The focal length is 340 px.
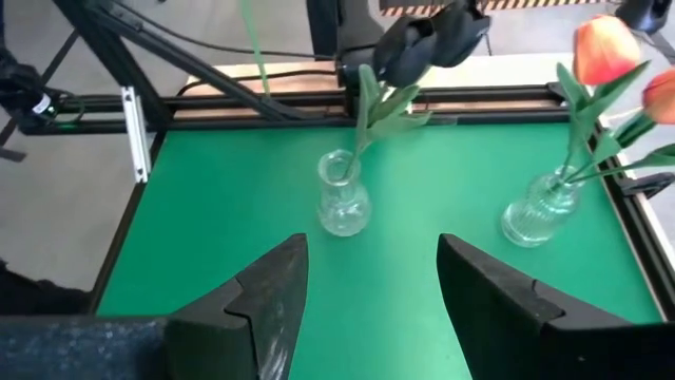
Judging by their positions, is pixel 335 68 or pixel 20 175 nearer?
pixel 335 68

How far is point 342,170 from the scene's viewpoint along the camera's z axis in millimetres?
398

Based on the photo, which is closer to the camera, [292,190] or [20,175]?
[292,190]

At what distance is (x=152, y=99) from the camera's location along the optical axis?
560 mm

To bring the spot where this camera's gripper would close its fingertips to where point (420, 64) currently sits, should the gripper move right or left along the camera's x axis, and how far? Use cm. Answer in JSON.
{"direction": "right", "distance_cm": 4.3}

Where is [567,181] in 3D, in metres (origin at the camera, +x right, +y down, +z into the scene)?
(0.244, -0.011, 0.366)

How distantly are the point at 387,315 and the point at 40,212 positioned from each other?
6.045 feet

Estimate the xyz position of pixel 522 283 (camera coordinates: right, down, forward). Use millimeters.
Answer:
(38, 20, 72)

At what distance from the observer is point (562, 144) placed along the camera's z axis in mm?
547

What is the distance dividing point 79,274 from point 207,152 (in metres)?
1.23

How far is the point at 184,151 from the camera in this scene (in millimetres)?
591

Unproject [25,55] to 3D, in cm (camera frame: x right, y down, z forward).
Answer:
(-209.0, -89.6, 223.4)

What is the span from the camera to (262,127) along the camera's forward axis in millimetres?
602

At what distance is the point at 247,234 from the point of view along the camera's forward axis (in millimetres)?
499

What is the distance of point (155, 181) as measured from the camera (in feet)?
1.84

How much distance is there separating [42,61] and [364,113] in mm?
2842

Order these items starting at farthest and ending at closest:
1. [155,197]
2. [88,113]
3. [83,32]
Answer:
[88,113]
[155,197]
[83,32]

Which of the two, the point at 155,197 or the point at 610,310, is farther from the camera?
the point at 155,197

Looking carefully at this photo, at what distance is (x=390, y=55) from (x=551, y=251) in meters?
0.37

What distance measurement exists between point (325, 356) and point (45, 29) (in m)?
3.17

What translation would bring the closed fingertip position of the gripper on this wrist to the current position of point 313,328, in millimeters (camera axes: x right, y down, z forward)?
(-46, 153, 315)

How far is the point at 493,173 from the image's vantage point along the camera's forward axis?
52.7 centimetres

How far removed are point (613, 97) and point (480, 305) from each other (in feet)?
0.85

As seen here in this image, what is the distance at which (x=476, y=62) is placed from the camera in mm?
653

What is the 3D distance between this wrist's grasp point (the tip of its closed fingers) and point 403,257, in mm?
371

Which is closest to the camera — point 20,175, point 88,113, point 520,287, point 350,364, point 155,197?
point 520,287

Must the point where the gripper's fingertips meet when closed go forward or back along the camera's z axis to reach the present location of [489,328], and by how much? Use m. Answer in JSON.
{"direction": "back", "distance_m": 0.034}
